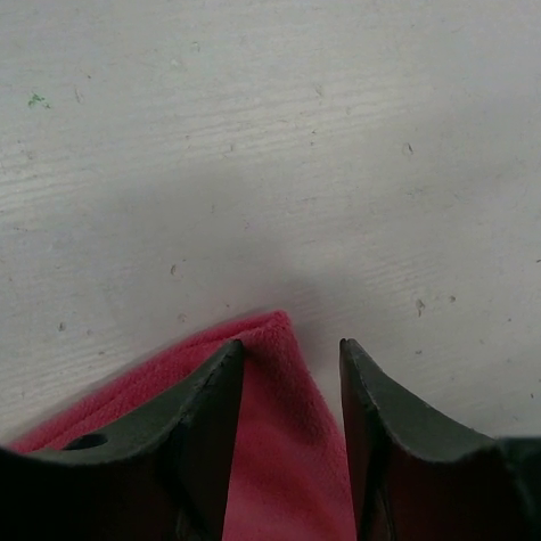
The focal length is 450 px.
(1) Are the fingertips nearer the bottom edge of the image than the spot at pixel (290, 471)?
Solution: No.
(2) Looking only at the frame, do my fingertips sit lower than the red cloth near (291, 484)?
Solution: No.
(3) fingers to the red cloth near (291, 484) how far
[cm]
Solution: 6.4cm.
